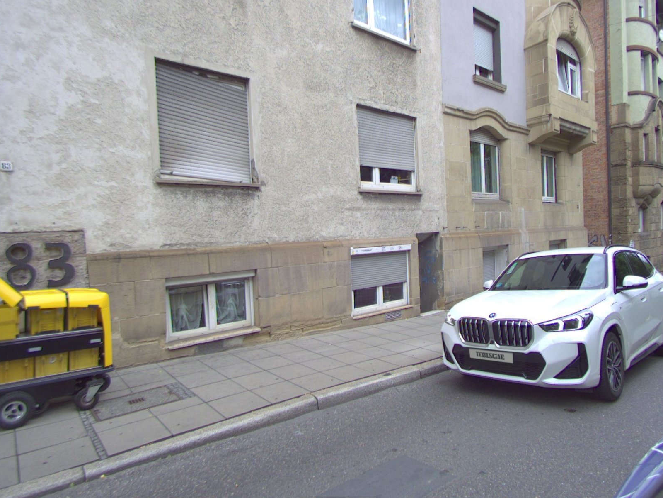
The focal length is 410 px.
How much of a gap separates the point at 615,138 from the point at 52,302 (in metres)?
22.3

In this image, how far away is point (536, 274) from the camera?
660 cm

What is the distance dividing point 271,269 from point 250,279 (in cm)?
39

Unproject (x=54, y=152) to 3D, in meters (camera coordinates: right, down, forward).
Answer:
(-3.38, -1.13, 5.03)

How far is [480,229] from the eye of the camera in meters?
11.0

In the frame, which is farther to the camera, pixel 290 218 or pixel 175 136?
pixel 290 218

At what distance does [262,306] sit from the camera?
673 centimetres

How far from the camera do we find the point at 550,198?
1425 centimetres

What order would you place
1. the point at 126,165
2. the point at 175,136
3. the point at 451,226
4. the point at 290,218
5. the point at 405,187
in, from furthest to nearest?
1. the point at 451,226
2. the point at 405,187
3. the point at 290,218
4. the point at 175,136
5. the point at 126,165

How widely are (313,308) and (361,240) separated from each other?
5.53ft

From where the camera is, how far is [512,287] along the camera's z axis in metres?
5.52

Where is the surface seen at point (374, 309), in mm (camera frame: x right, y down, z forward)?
(878, 1192, 8397)

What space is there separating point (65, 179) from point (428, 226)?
23.4 ft

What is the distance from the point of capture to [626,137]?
18555 millimetres

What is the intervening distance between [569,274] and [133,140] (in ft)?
21.8

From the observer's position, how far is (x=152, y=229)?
227 inches

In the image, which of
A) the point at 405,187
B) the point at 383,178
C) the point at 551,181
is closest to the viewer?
the point at 405,187

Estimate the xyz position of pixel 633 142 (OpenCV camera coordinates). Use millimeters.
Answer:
(13801, -4661, 18645)

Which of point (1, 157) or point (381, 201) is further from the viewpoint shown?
point (381, 201)

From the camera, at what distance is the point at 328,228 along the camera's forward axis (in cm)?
770

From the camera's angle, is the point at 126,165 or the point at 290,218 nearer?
the point at 126,165

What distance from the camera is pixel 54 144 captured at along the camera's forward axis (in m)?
5.04

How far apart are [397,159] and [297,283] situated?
3.74 meters
